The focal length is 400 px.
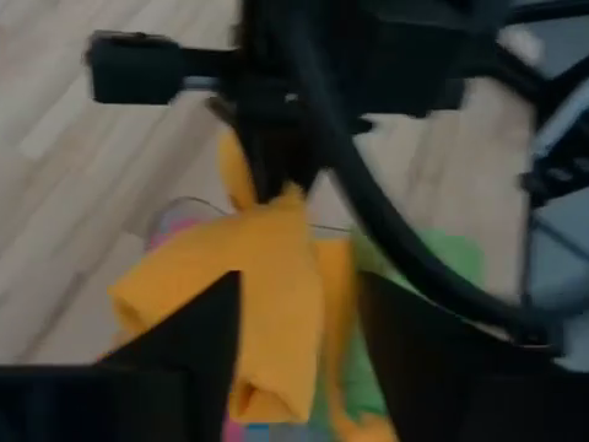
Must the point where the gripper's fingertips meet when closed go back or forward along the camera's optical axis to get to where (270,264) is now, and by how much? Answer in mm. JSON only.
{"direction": "forward", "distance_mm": 77}

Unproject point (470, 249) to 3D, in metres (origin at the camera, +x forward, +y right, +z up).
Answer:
(0.334, 0.144, -0.024)

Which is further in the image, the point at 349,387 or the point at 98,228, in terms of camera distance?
the point at 98,228

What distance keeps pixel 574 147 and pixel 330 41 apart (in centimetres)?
77.7

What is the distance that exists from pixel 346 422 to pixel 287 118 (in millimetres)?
204

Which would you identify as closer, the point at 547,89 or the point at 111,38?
the point at 111,38

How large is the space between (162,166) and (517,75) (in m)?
0.62

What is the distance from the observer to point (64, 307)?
316 millimetres

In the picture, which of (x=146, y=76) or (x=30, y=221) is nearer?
(x=146, y=76)

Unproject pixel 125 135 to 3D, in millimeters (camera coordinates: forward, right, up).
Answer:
(388, -169, 85)

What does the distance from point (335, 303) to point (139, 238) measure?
19.0 centimetres

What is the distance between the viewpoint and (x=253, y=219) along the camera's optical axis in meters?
0.19

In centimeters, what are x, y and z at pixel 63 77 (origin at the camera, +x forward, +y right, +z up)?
(38.0, -23.0, 14.2)

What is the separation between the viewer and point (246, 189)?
233 millimetres

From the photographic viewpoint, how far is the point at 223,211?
40.5 cm

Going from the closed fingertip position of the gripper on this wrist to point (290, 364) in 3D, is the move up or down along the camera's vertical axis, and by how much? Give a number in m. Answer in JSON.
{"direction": "down", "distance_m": 0.043}

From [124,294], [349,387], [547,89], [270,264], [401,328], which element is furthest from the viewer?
[547,89]

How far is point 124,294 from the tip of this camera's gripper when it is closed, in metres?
0.09

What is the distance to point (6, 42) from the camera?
368 mm

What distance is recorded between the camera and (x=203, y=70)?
0.531ft

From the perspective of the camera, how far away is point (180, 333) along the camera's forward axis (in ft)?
0.22

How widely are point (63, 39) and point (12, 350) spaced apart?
0.30m

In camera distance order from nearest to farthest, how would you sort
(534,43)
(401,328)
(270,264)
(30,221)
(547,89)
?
(401,328) < (270,264) < (30,221) < (547,89) < (534,43)

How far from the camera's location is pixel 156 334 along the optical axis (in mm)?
67

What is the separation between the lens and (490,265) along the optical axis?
0.54m

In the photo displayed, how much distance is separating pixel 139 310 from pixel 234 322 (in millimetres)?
88

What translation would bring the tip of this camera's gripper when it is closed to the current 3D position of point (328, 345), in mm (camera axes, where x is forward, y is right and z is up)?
(184, 21, -72)
